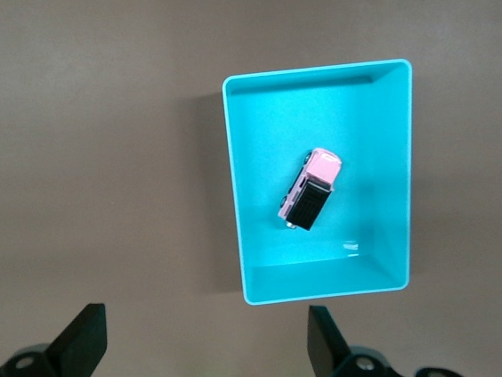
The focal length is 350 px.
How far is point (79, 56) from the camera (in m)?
0.521
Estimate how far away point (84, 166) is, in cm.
55.5
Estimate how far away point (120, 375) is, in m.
0.638
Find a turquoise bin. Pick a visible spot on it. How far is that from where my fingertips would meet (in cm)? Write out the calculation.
Where the fingertips would meet: pixel (210, 313), depth ≈ 16.4 cm
Turquoise bin: pixel (349, 110), depth ≈ 54.2 cm
Forward = object depth - fingertip depth = 54.2 - 16.4 = 37.8 cm
Right of the fingertips ≈ 19.3 cm
Down from the fingertips ≈ -18.2 cm
Straight-line distance = √(forward² + right² + down²) = √(37.8² + 19.3² + (-18.2)²) = 46.2 cm
